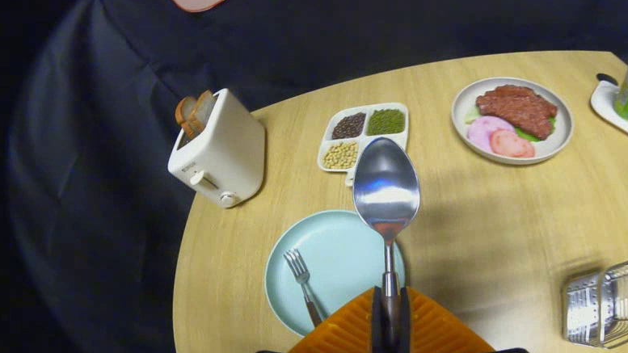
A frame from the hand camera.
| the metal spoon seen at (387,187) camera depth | 141 millimetres. |
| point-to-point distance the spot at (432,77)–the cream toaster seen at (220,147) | 465 millimetres. |
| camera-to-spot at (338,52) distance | 633 millimetres. |
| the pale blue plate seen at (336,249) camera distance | 364 millimetres. |
